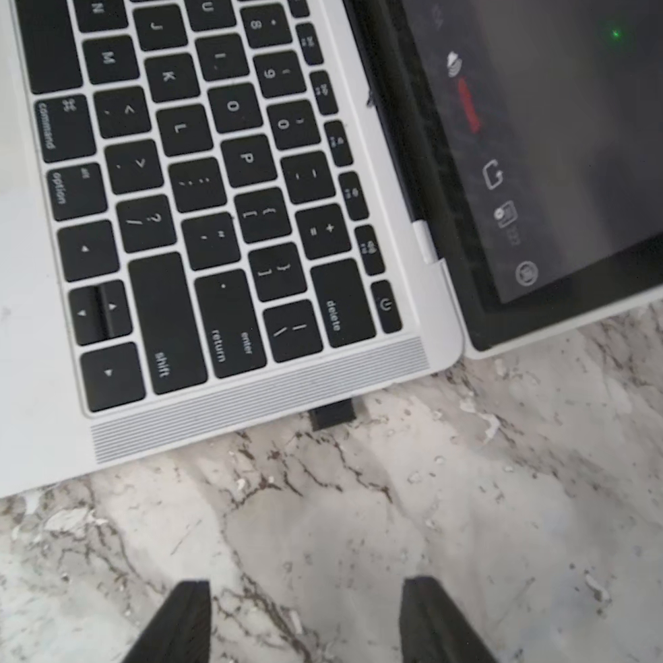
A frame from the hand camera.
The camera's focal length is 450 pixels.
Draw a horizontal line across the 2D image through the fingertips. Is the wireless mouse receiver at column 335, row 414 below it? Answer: No.
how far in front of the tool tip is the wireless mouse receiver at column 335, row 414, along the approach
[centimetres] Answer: 5.5 cm.
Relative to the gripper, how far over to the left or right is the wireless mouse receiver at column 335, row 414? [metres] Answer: 0.011 m to the right.
